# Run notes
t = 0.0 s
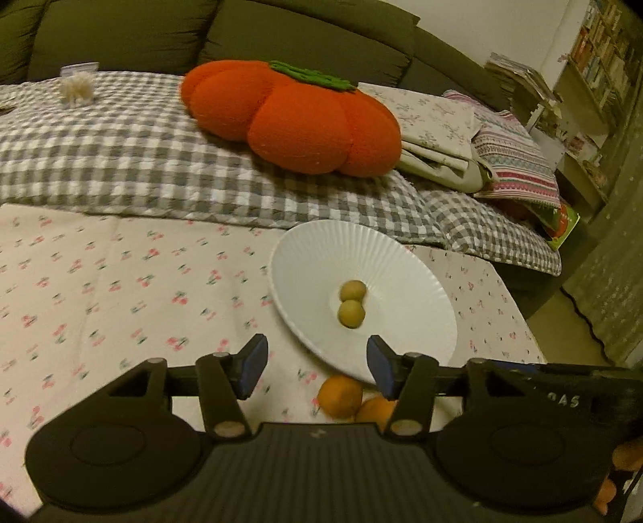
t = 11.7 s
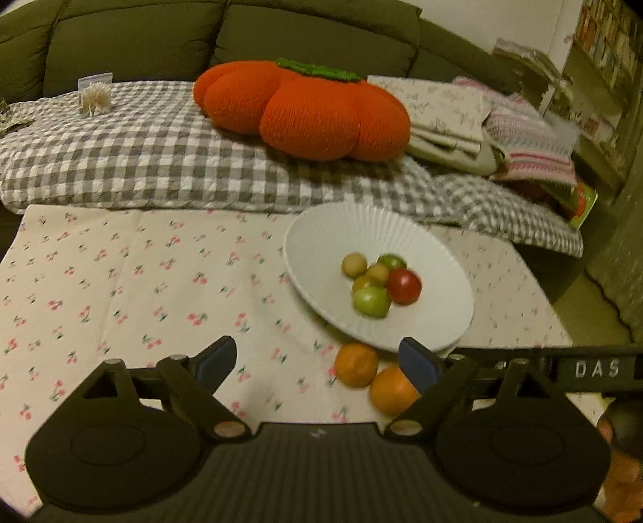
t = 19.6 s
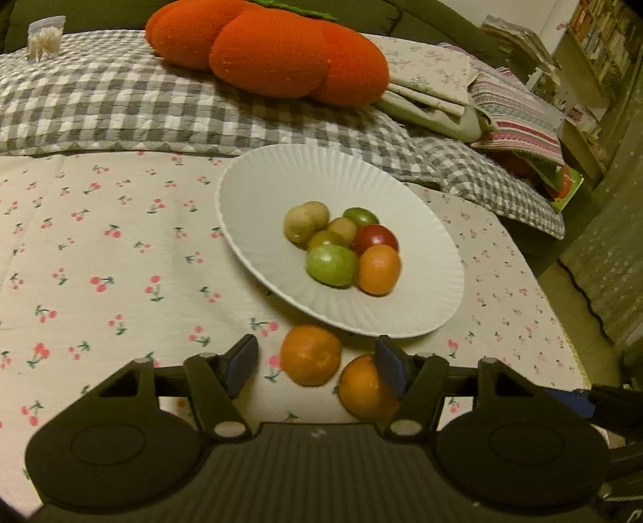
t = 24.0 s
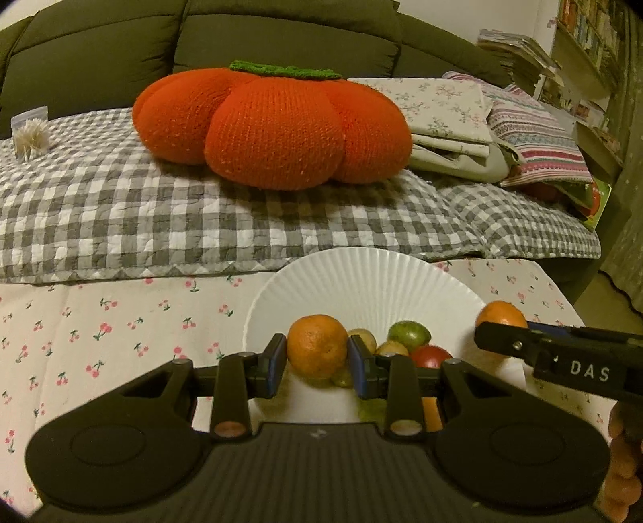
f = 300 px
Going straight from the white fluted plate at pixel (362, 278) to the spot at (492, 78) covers 1032 millimeters.
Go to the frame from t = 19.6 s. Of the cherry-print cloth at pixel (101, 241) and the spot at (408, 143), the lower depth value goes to the cherry-print cloth at pixel (101, 241).
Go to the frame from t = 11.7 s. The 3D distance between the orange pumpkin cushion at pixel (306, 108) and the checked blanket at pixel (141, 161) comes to 219 millimeters.
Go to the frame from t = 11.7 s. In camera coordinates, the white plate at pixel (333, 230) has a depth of 348 millimeters.
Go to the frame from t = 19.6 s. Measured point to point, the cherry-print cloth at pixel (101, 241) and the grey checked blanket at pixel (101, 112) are 157 millimeters apart.
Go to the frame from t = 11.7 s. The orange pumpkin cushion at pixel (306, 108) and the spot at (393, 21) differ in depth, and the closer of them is the orange pumpkin cushion at pixel (306, 108).
